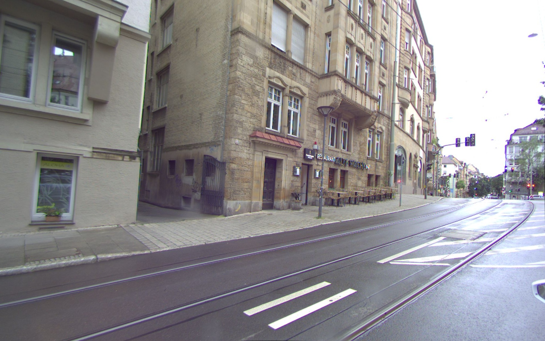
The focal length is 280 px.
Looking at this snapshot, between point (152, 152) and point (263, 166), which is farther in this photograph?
point (152, 152)

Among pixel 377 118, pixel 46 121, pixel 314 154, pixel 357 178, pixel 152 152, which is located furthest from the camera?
pixel 377 118

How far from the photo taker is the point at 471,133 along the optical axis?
3028 cm

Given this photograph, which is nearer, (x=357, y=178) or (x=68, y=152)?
(x=68, y=152)

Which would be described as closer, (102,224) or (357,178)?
(102,224)

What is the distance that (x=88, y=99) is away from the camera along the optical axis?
25.1 ft

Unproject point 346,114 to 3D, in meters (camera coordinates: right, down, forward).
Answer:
(4.52, -3.53, 17.56)

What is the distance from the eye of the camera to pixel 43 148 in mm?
6985

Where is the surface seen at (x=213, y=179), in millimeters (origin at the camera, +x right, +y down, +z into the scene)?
(-2466, 271, 11274)

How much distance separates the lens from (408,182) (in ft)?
93.8

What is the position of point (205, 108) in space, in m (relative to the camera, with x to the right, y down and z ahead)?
(-3.01, -2.70, 12.24)

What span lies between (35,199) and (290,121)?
398 inches

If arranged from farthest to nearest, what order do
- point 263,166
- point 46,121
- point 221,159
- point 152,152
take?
point 152,152 > point 263,166 > point 221,159 > point 46,121

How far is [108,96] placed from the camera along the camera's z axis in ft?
26.1

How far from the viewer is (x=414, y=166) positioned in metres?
31.4

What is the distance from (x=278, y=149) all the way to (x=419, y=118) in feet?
91.7

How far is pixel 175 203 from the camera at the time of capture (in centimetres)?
1368

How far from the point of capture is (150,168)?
17.4 m

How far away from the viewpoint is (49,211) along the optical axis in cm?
716

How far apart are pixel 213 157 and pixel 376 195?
13.4 meters

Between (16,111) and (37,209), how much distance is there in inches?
93.9

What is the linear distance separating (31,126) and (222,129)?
18.9 feet

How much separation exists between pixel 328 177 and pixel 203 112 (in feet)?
27.5
